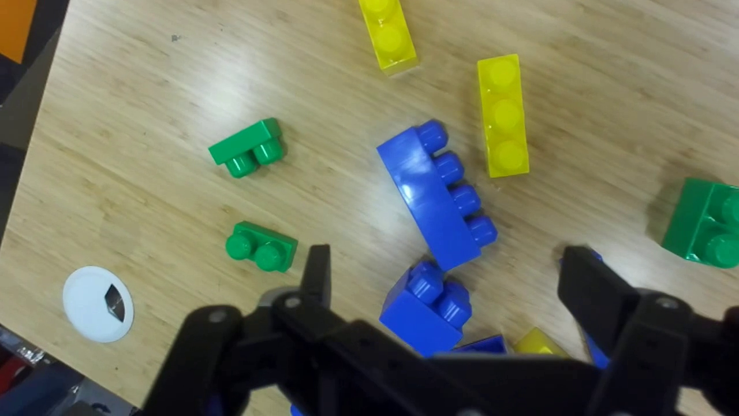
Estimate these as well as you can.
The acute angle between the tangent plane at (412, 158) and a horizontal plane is 1 deg.
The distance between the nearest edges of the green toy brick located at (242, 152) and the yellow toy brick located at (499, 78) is 18.0 centimetres.
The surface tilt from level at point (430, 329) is 10 deg.
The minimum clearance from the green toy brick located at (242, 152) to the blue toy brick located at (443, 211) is 9.2 centimetres.
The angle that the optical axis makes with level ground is 75 deg.
